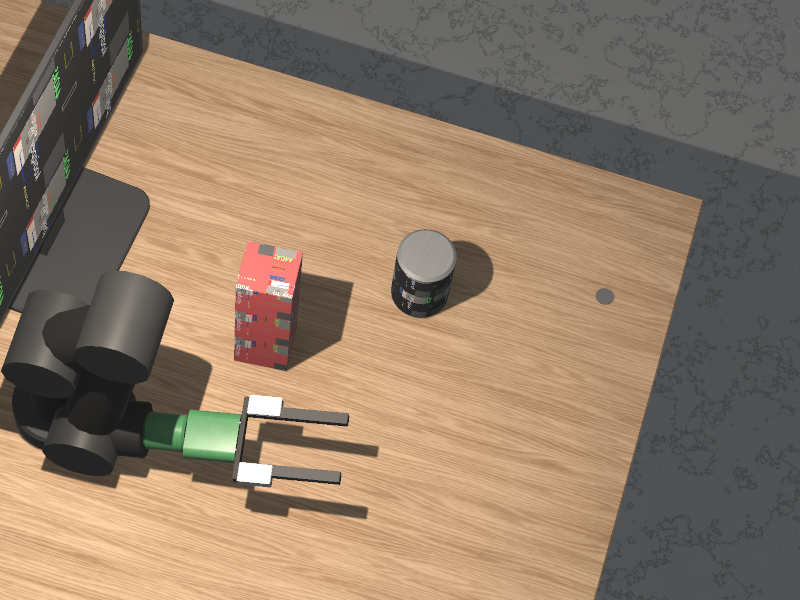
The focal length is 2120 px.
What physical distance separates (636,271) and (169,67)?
26.79 inches

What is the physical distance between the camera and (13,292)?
257.4 centimetres

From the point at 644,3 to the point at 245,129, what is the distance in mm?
1445

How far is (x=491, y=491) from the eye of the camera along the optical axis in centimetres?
261.7

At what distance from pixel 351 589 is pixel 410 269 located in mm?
398

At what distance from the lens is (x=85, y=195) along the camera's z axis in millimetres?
2743

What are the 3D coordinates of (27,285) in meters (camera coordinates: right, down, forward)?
(-0.470, -0.018, 2.680)

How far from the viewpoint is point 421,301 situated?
8.750ft

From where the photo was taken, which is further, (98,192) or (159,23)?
(159,23)

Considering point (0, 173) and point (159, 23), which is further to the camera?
point (159, 23)

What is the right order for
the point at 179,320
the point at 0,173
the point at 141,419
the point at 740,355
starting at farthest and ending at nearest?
the point at 740,355
the point at 179,320
the point at 141,419
the point at 0,173

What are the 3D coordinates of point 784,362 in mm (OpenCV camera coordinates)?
(676, 110, 3737)

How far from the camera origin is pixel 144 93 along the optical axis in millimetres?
2828

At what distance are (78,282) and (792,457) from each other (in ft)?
4.87

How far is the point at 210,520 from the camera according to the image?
257.2 centimetres

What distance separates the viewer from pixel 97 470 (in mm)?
2543

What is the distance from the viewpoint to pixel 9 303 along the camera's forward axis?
2.58 m

